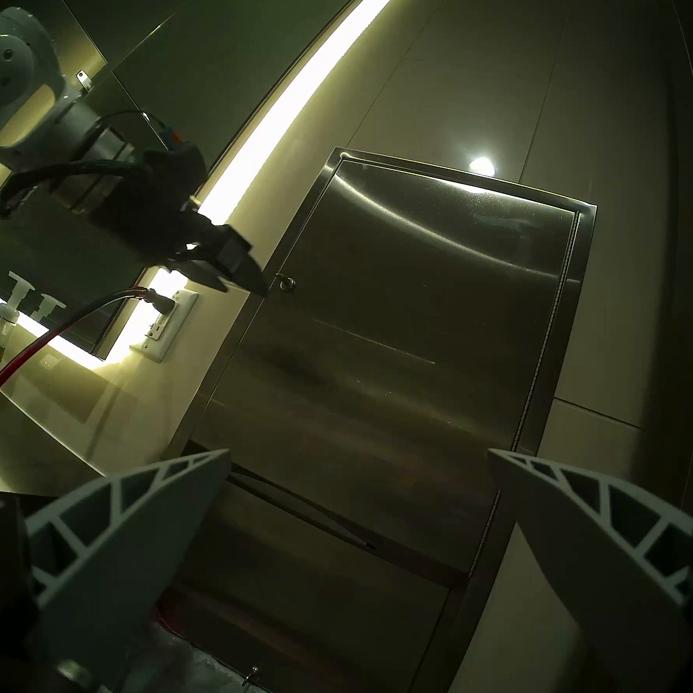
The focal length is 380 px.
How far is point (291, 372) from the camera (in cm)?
50.5
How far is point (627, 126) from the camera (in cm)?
57.2
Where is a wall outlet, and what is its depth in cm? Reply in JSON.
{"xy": [162, 333], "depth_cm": 56.0}
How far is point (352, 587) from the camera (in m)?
0.417
